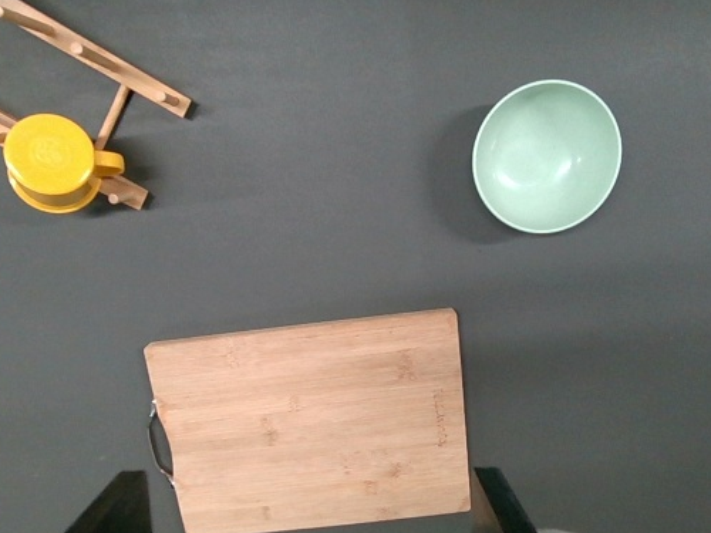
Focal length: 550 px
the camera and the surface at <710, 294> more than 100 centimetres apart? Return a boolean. false
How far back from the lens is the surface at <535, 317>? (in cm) around 58.4 centimetres
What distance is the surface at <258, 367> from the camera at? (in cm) around 57.8 centimetres
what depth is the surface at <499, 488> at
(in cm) around 13.2 centimetres
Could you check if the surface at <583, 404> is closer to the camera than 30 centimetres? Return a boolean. false
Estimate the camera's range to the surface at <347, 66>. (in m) around 0.538 metres
